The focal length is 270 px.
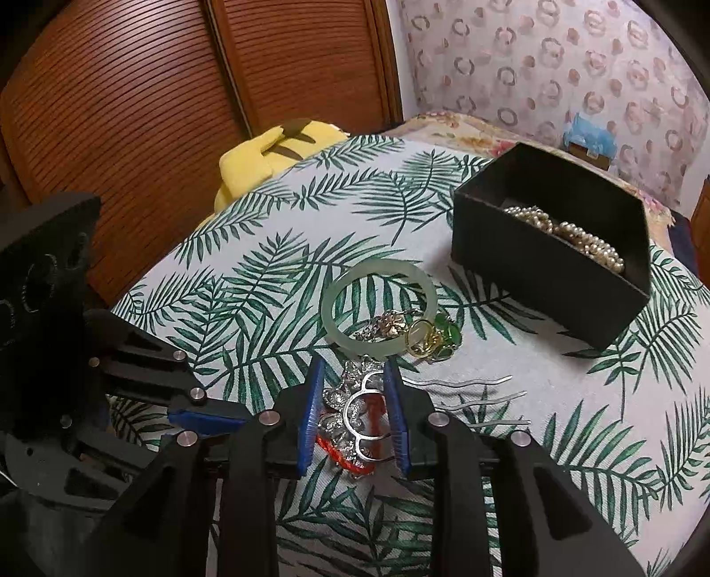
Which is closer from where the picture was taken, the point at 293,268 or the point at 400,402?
the point at 400,402

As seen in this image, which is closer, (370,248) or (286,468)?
(286,468)

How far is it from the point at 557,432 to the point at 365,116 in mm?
1279

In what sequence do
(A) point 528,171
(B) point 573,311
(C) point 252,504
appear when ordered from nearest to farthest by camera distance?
(C) point 252,504 < (B) point 573,311 < (A) point 528,171

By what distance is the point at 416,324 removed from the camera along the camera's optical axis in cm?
15.6

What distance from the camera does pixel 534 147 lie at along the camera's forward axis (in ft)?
0.56

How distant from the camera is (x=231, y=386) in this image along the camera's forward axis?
6.07 inches

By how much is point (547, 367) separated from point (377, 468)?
0.11m

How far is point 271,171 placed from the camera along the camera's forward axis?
21.50 inches

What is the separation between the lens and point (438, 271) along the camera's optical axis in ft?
0.59

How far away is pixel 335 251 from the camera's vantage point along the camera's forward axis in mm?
212

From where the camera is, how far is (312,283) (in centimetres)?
19.5

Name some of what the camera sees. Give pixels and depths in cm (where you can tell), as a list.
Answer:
- black box (550, 249): 11.2 cm
- pale green jade bangle (377, 306)
- red cord (337, 453)
- yellow plush (271, 151): 58.2 cm
- silver hair comb (355, 409): 12.5 cm

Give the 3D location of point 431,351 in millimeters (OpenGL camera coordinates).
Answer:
(43, -28, -144)

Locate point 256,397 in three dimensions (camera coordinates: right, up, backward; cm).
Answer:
(-5.7, -5.7, -14.7)

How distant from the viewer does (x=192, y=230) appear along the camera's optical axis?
0.75m

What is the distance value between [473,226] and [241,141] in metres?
0.87

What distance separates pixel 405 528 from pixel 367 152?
38.3 centimetres
